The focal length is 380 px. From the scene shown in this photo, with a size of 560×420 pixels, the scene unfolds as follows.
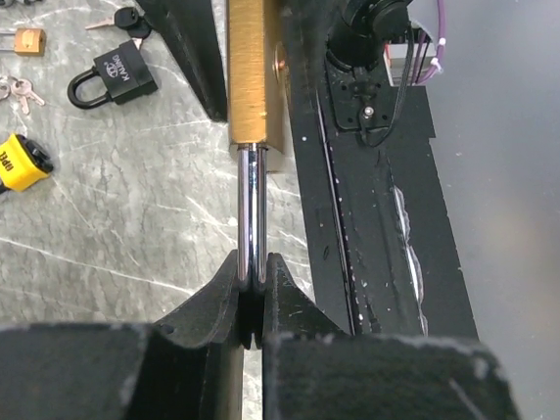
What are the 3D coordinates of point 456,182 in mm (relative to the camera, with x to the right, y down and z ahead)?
(194, -30, 421)

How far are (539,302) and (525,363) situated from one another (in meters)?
0.07

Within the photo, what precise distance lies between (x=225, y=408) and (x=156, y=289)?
1.074 feet

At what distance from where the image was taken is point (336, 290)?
15.18 inches

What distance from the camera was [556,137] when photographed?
0.45 metres

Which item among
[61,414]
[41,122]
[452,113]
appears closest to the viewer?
[61,414]

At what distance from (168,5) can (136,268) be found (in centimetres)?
30.3

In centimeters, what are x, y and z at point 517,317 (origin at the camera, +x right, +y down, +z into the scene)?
(24.3, 11.0, 38.9)

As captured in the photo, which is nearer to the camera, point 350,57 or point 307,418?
point 307,418

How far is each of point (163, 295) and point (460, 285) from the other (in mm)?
299

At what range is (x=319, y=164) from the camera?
1.374 ft

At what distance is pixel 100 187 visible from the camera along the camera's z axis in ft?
1.27

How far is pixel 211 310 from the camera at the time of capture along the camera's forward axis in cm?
8.7

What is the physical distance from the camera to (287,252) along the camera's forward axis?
0.39 metres

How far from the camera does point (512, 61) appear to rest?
0.47 metres

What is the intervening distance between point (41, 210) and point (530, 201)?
0.52 meters

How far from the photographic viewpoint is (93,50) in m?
0.43

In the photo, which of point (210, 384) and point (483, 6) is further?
point (483, 6)

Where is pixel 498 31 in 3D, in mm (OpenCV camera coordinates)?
(273, -222, 480)

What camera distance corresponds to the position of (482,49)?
47.1 cm

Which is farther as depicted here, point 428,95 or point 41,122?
point 428,95

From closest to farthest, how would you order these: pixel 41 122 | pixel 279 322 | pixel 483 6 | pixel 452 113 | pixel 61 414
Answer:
pixel 61 414 < pixel 279 322 < pixel 41 122 < pixel 452 113 < pixel 483 6

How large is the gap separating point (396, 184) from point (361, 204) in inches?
1.74
